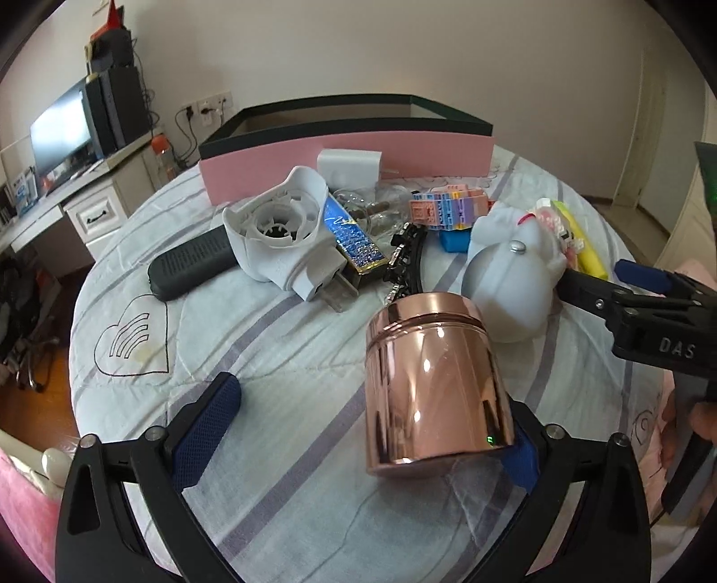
From the lens, pixel <462, 504> is about 6.9 centimeters away.
The actual distance between pixel <405, 500> and pixel <499, 410> is close to 4.4 centimeters.
Pixel <499, 410> sits 6.4 centimeters from the camera.
Of pixel <576, 301> and pixel <424, 92>, the lower depth value goes to pixel <576, 301>.
The camera sees pixel <364, 429> at a depth of 9.2 centimeters.
The camera sees pixel <405, 500> at a depth of 7.2 centimeters.
